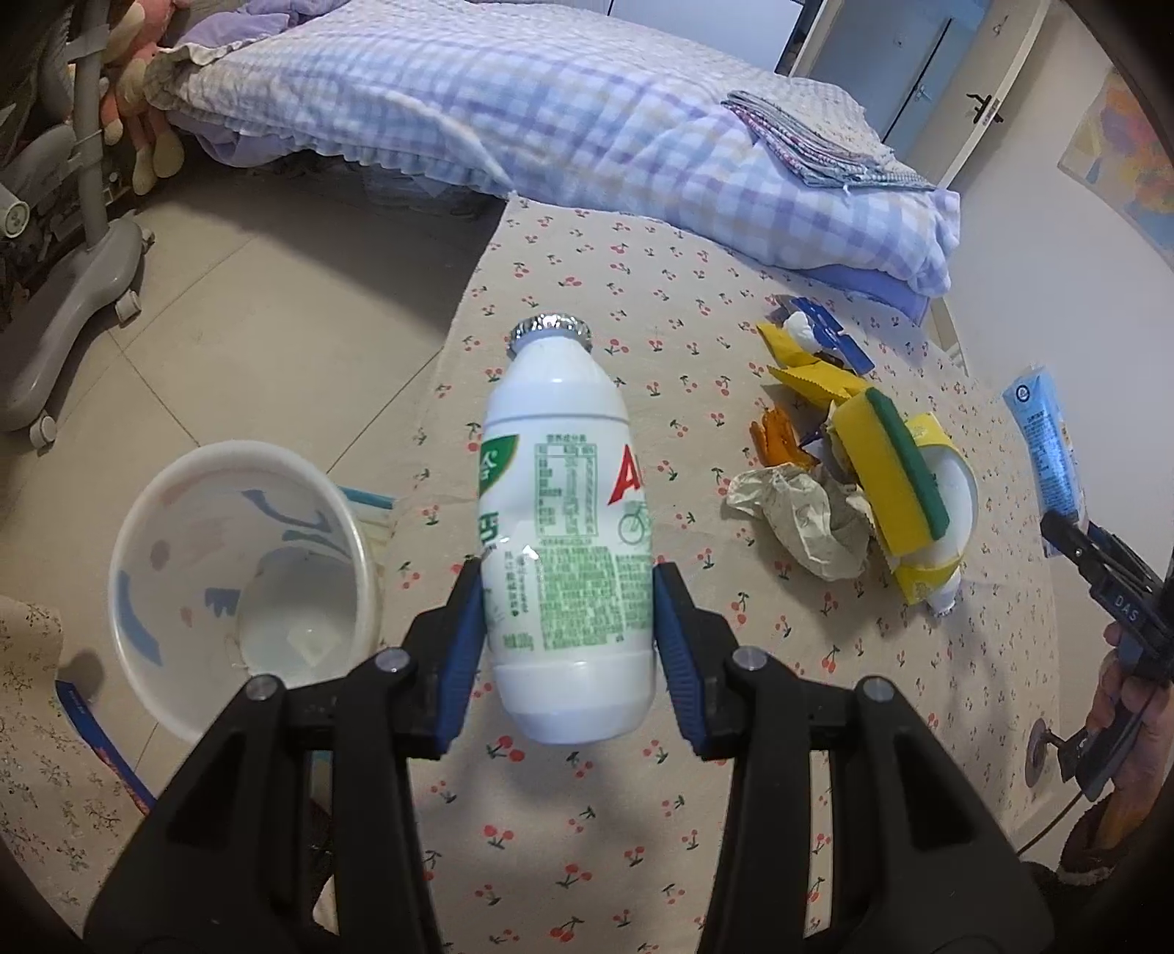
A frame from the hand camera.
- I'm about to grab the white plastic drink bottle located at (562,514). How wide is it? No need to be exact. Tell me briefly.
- Around 4cm across.
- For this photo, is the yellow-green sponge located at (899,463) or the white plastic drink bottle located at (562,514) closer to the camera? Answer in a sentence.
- It's the white plastic drink bottle.
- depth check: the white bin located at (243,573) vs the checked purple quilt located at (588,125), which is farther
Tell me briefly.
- Farther: the checked purple quilt
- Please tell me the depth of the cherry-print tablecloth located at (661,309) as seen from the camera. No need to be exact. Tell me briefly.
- 33cm.
